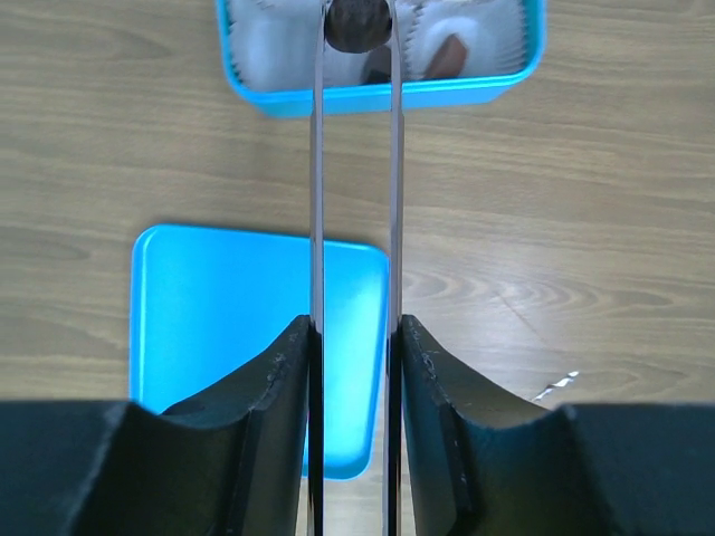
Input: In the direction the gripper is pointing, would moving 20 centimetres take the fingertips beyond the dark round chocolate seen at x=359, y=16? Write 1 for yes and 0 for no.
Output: 1
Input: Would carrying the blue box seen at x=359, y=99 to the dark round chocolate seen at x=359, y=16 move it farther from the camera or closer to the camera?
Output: closer
